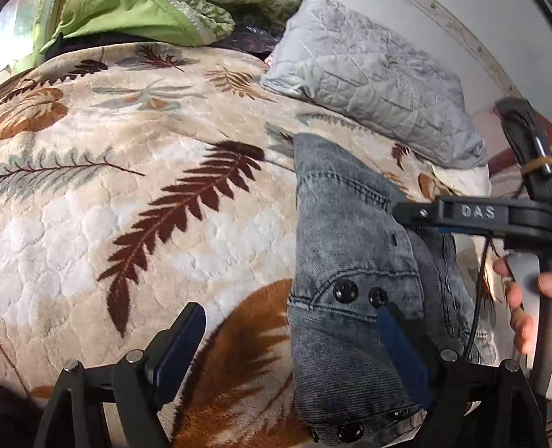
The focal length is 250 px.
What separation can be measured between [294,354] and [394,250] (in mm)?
100

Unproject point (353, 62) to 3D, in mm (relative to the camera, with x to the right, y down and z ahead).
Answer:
(166, -364, 446)

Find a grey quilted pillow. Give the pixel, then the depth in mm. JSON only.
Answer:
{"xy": [375, 83], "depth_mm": 453}

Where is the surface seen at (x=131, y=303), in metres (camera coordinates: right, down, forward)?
(-0.085, 0.045, 0.121)

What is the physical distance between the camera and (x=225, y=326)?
137 millimetres

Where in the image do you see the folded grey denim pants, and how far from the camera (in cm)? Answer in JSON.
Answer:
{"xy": [354, 268], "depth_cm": 14.2}

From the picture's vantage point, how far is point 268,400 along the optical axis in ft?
0.395

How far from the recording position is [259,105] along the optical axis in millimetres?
378

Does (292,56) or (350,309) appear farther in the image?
(292,56)

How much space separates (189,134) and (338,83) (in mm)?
371

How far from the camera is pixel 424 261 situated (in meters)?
0.173

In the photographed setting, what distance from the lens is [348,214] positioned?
17.1 cm

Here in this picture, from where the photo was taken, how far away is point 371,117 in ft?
1.655

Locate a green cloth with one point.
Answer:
(129, 18)

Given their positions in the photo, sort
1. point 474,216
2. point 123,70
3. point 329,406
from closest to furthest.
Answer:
point 329,406, point 474,216, point 123,70

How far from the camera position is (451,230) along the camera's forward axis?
0.136 metres

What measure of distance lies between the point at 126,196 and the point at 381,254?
19.0cm

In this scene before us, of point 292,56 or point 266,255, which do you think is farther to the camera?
point 292,56

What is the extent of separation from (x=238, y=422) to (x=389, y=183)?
23.6cm

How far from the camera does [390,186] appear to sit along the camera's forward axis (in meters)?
0.220
